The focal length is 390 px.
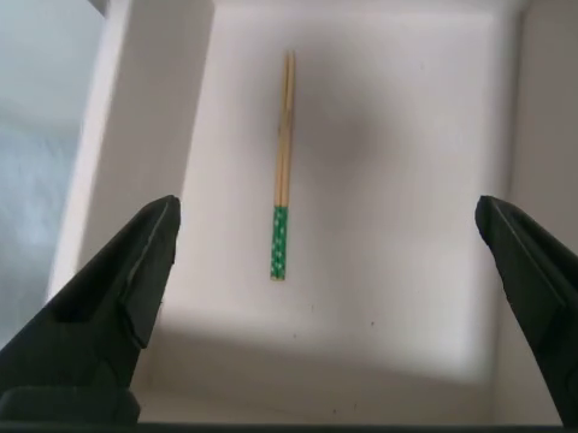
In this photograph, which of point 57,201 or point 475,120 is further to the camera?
point 57,201

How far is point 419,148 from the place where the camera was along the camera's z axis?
0.345 m

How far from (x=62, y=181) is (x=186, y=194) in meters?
0.581

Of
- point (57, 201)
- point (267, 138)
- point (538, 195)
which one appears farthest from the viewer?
point (57, 201)

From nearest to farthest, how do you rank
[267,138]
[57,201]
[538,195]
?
1. [538,195]
2. [267,138]
3. [57,201]

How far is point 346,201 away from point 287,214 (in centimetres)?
5.7

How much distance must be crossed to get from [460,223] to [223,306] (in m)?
0.238

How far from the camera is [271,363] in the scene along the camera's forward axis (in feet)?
1.238

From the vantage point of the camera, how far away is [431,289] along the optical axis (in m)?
0.349

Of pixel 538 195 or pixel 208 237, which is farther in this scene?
pixel 208 237

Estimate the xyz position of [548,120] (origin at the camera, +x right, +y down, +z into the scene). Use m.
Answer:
(0.180, -0.067, 0.265)

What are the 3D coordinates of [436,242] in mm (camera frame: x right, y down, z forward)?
(133, 23, 348)

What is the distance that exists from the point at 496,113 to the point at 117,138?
310mm

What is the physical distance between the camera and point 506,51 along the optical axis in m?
0.328

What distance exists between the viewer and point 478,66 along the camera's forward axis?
331 mm

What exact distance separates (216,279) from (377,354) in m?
0.170

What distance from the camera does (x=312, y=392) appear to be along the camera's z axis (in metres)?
0.367

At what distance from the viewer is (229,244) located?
0.390 m

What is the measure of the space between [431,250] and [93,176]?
27.9cm

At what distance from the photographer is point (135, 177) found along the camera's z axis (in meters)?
0.315

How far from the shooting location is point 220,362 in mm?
387

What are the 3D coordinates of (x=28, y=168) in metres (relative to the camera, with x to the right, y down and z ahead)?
(-0.563, -0.103, 0.859)

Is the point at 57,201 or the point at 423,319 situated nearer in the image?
the point at 423,319
